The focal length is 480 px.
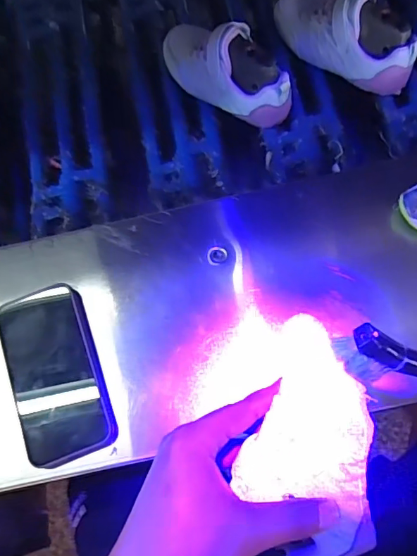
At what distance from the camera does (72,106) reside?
0.632 meters

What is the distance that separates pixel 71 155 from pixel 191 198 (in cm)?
17.1

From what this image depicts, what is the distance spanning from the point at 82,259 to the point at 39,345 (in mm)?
96

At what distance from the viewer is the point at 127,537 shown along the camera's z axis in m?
0.262

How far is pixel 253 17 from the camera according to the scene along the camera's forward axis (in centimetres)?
63.2

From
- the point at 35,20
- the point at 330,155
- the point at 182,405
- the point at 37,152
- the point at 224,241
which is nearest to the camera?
the point at 182,405

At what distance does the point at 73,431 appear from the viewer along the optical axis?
0.440 meters

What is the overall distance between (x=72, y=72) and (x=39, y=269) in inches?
11.74

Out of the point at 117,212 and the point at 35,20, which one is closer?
the point at 117,212

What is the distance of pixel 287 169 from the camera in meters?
0.544

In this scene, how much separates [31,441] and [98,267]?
0.580 feet

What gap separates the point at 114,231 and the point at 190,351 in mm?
152

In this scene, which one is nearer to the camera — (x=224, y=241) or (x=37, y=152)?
(x=224, y=241)

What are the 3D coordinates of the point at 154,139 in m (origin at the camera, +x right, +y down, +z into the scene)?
(-0.066, -0.171, 0.600)

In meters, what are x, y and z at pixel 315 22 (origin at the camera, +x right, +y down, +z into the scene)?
(0.124, -0.293, 0.553)

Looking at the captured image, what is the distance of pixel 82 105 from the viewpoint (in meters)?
0.631

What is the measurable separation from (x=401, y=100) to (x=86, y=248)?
0.403 meters

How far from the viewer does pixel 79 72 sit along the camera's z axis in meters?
0.648

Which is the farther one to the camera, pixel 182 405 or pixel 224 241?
pixel 224 241

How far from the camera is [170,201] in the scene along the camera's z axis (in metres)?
0.554

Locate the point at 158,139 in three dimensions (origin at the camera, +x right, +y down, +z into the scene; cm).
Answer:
(-6.0, -17.0, 59.8)

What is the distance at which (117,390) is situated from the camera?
0.465 m

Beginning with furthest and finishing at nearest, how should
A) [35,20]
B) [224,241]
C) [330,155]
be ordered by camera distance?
[35,20]
[330,155]
[224,241]
